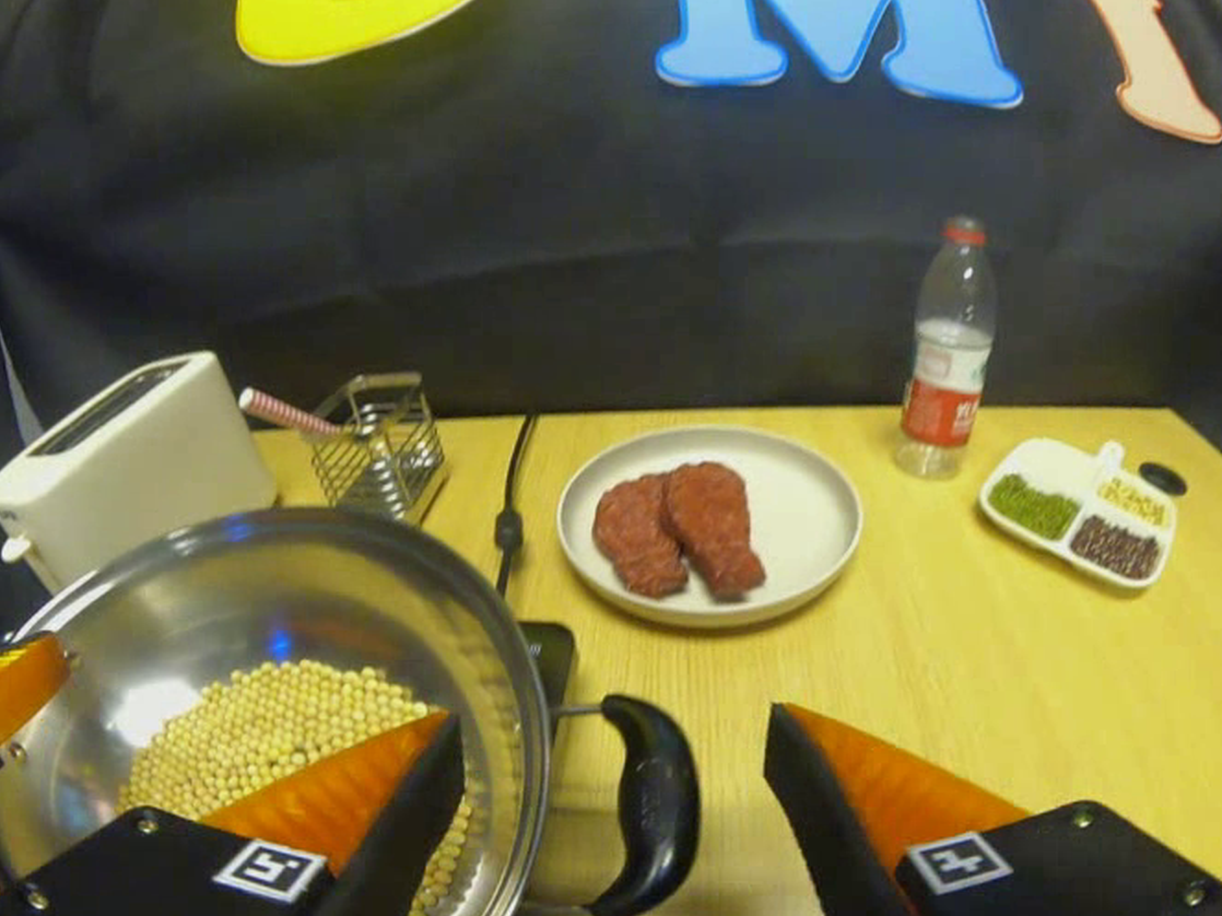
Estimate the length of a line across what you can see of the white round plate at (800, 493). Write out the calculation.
True span ≈ 20.3 cm
Edge pixels: (557, 527), (859, 527)
Apparent span = 859 − 557 = 302 px
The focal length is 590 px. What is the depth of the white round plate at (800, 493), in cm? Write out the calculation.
Depth = focal length × true span / apparent span = 590 × 20.3 / 302 = 39.7 cm
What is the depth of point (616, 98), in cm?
40.2
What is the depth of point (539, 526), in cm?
42.6
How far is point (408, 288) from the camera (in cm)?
51.7
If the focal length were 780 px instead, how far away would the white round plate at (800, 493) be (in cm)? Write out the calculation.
Depth = focal length × true span / apparent span = 780 × 20.3 / 302 = 52.4 cm
